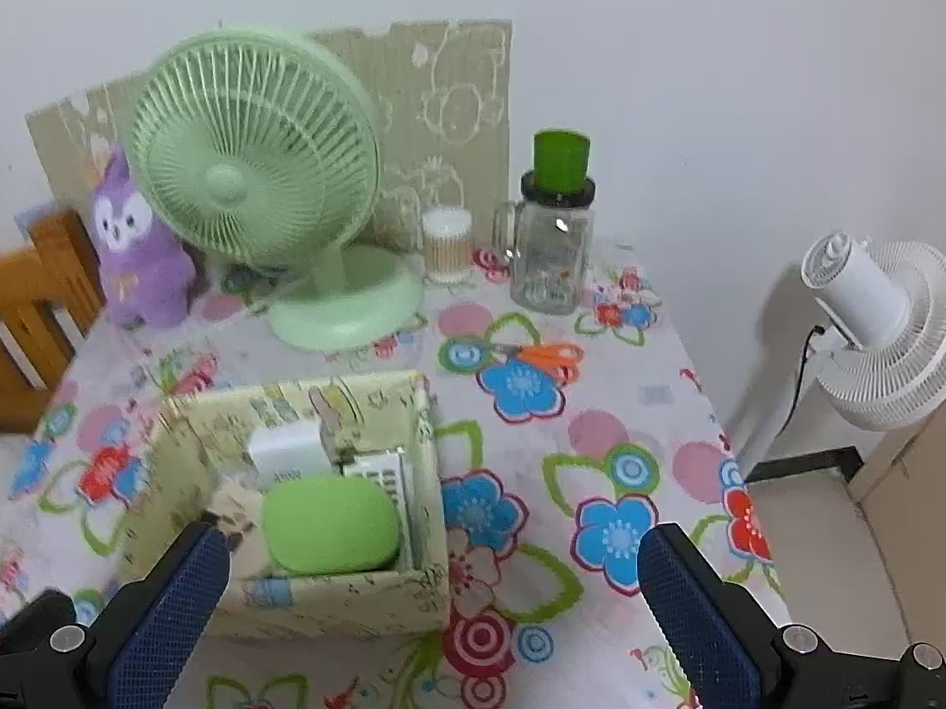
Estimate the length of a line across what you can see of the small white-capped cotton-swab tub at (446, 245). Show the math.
Actual size ≈ 8.7 cm
Edge pixels: (447, 207), (447, 283)
Apparent size = 283 − 207 = 76 px
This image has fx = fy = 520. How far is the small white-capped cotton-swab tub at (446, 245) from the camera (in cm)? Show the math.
Depth = focal length × actual size ÷ apparent size = 520 × 8.7 ÷ 76 = 59.5 cm
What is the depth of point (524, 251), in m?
0.502
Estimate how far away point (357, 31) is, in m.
0.447
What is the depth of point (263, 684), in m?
0.301
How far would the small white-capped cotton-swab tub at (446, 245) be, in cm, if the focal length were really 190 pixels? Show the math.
Depth = focal length × actual size ÷ apparent size = 190 × 8.7 ÷ 76 = 21.7 cm
